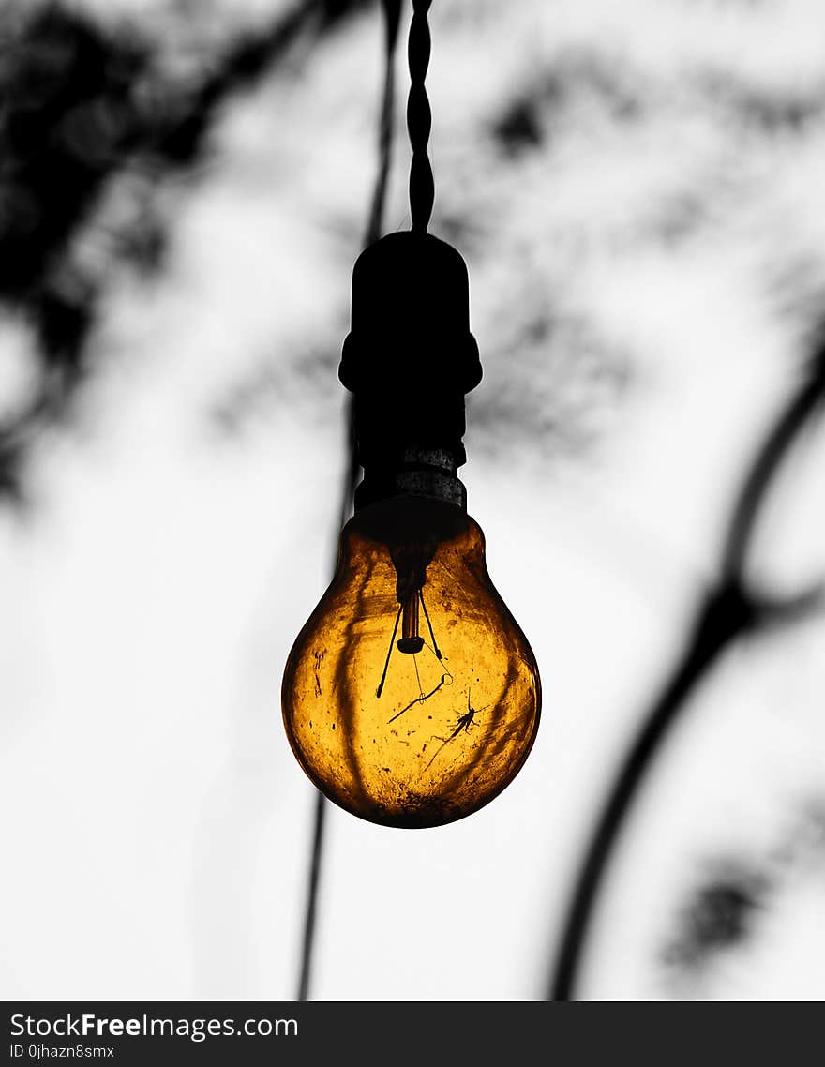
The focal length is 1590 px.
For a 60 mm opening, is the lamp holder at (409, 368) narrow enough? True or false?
True
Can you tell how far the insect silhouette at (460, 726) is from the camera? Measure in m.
About 0.349 m
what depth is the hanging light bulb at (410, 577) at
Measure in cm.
About 36.7 cm
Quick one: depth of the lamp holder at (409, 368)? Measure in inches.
About 14.7 in
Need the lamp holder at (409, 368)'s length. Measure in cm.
About 6.3 cm
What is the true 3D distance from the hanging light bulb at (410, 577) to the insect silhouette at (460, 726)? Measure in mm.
About 39 mm
